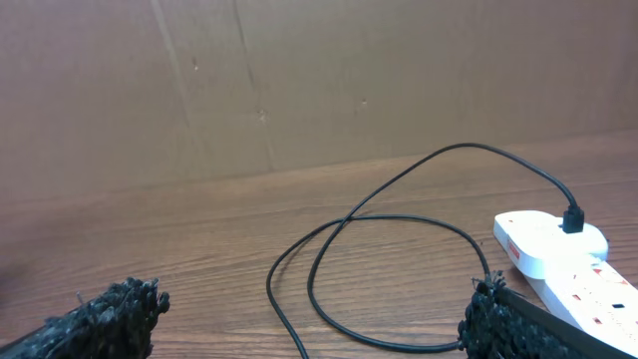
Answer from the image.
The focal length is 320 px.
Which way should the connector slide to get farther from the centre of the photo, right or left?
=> Right.
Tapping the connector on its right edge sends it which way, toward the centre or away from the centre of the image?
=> Toward the centre.
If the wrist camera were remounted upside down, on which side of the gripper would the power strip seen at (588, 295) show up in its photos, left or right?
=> Left.
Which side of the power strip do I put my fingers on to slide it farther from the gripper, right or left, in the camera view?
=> Left.
